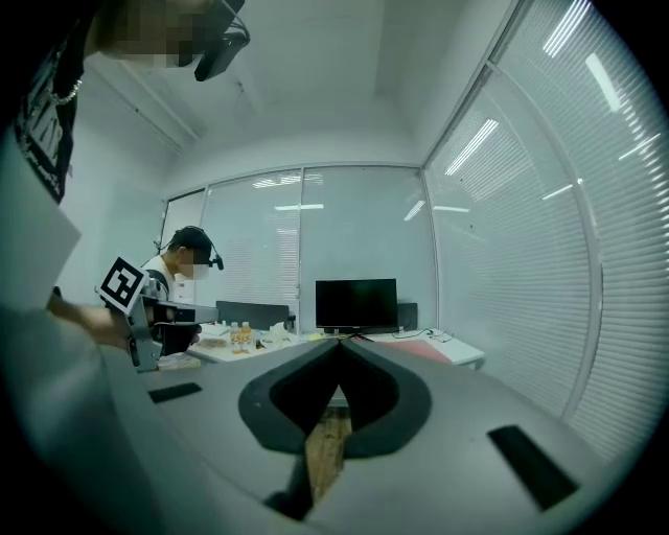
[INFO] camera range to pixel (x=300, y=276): 1.37 meters.
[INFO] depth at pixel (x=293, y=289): 1.36 meters.
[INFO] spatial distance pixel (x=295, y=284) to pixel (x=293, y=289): 0.05 meters.
